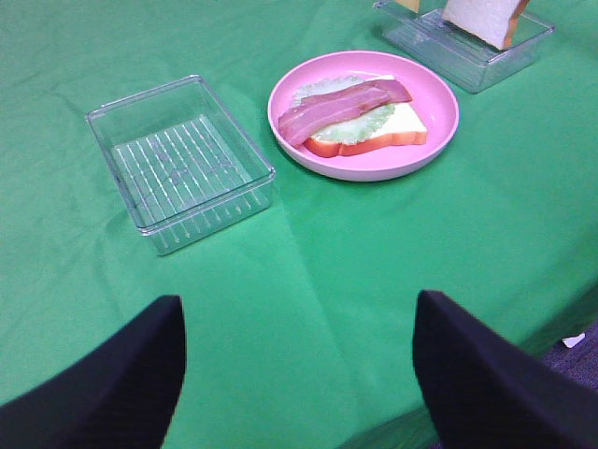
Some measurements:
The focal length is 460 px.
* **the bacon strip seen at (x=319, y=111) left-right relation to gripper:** right
